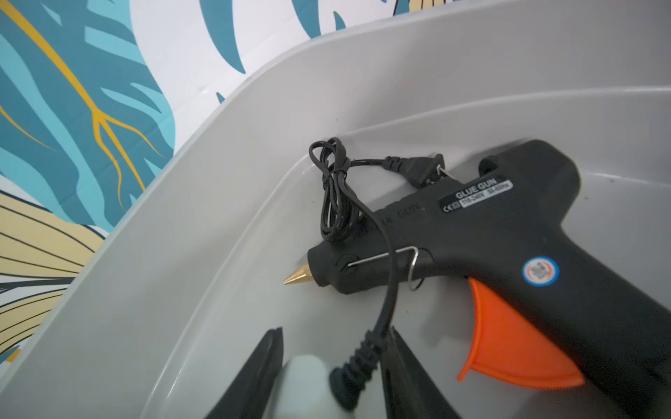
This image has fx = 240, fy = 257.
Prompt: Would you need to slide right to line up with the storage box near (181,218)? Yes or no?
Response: no

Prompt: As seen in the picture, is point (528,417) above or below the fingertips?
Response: below

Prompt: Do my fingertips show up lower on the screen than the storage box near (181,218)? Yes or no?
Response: yes

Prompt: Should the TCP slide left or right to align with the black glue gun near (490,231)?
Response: right

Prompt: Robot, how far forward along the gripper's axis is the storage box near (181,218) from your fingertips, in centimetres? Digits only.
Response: 8.4

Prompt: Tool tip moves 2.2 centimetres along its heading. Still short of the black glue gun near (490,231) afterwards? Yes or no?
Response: yes

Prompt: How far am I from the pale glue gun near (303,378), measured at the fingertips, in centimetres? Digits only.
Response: 2.4

